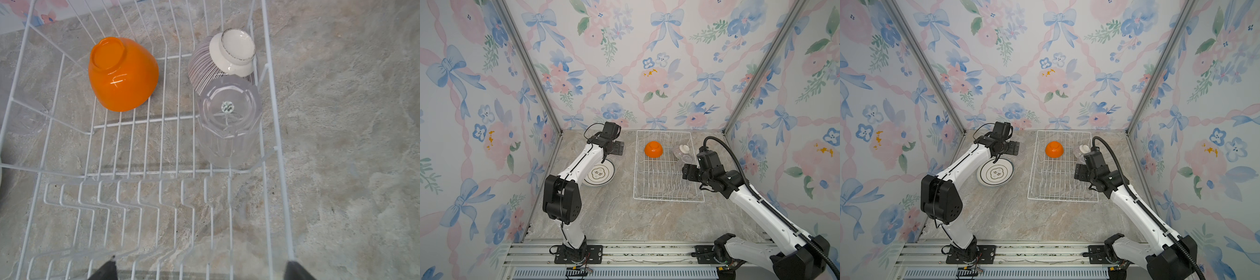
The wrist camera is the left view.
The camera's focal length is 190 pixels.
What left/right and up/down correction puts the orange bowl near (122, 75) dead ahead of the jaws? I need it in inches.
left 4.4in and up 2.6in
How far left or right should I steer the arm to line up with the pale ribbed bowl near (224, 59)? I need it in inches.
right 1.3in
The pale ribbed bowl near (224, 59): how far above or below the gripper axis, as the wrist camera sees it? I need it in inches.
up 3.4in
Determine the axial distance between the fingertips and the orange bowl near (122, 75). I need it in inches.
9.8in
Camera-to-pale ribbed bowl near (224, 59) range? I need it in inches.
9.9in
